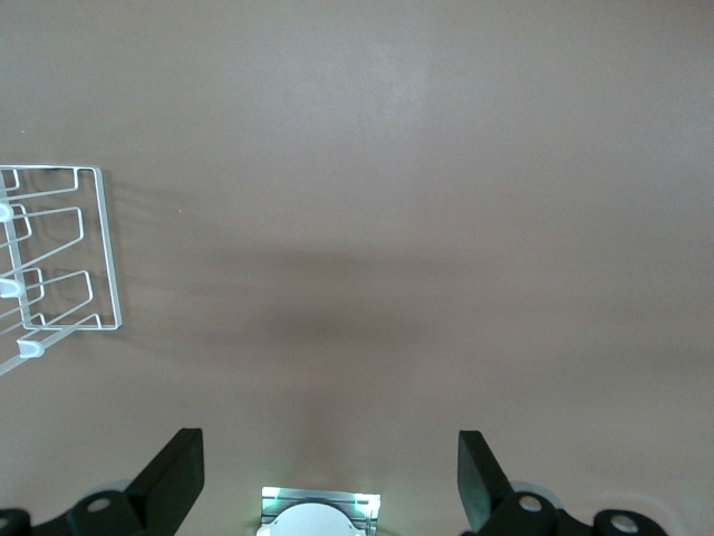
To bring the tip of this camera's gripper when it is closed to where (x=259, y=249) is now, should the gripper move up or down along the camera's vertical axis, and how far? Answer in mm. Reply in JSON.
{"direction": "up", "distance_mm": 94}

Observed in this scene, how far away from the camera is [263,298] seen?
620mm

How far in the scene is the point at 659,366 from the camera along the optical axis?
0.66 m

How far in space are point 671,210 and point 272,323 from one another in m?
0.58

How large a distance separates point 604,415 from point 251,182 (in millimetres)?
646

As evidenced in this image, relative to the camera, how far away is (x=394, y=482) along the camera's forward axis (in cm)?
71.6

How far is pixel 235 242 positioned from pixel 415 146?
0.27 m

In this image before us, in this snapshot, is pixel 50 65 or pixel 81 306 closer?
pixel 50 65

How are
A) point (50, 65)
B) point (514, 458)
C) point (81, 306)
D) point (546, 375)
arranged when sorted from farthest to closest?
point (514, 458) > point (546, 375) > point (81, 306) > point (50, 65)

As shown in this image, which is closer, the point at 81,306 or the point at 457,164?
the point at 457,164

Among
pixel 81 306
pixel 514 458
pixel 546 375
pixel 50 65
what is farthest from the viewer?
pixel 514 458

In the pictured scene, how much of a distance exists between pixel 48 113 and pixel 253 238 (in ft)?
0.98

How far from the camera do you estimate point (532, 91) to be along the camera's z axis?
0.55 m

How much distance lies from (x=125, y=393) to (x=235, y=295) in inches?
9.60

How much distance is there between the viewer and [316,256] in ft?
1.98

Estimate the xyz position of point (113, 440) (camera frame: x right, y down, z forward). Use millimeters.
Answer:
(-396, 268, 686)

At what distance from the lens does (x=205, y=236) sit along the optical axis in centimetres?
59.3

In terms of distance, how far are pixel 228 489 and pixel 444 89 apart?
0.70 metres

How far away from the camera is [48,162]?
1.845 feet

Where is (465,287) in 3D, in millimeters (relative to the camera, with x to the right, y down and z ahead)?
(151, 21, 619)

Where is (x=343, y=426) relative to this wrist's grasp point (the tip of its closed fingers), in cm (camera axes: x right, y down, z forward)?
(-1.7, 18.0, 51.9)

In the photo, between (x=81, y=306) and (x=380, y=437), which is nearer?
(x=81, y=306)

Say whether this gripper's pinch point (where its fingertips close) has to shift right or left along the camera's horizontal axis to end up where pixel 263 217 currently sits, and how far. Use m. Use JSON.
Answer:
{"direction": "left", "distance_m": 0.121}

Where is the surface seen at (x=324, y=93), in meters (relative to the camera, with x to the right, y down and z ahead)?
(-0.046, -0.226, 0.542)

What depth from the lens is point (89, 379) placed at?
2.144 ft

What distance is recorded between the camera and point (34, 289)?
1.998 ft

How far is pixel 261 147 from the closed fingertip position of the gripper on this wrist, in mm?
470
